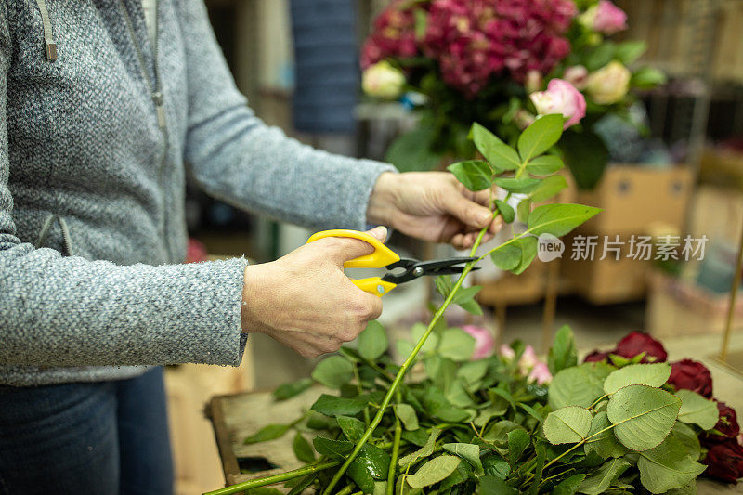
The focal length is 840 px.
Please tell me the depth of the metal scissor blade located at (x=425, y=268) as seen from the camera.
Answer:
Somewhere near 81.8 cm.
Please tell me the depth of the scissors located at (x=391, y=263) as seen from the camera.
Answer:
Somewhere near 79.2 cm.
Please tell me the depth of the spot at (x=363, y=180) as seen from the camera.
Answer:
Somewhere near 91.7 cm.
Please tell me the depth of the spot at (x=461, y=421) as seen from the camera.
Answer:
Somewhere near 80.0 cm.
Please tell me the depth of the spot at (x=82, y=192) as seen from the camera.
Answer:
Somewhere near 80.7 cm.
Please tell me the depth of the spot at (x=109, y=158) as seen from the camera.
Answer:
Somewhere near 79.7 cm.
